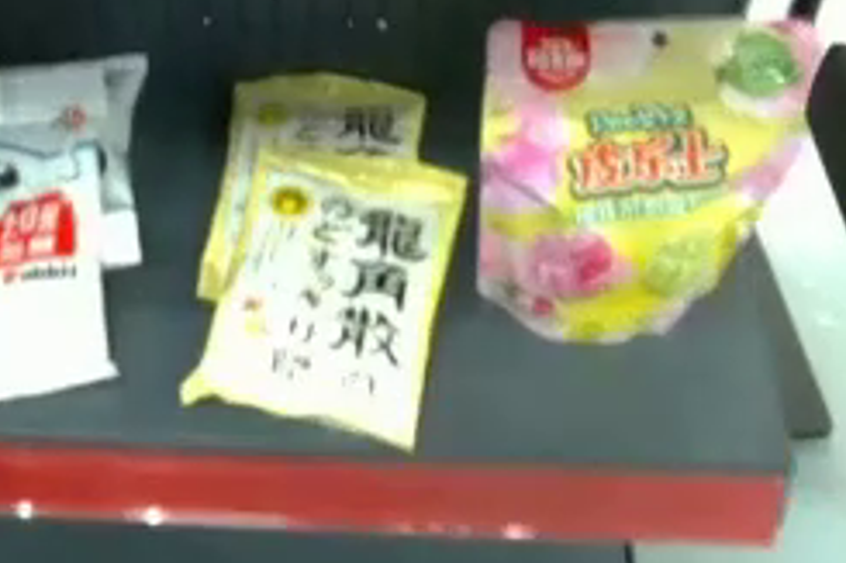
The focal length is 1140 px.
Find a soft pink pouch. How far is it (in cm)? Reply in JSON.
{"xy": [633, 177], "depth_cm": 60.2}
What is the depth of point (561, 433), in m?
0.638
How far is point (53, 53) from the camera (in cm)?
82.4
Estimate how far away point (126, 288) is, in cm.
70.2
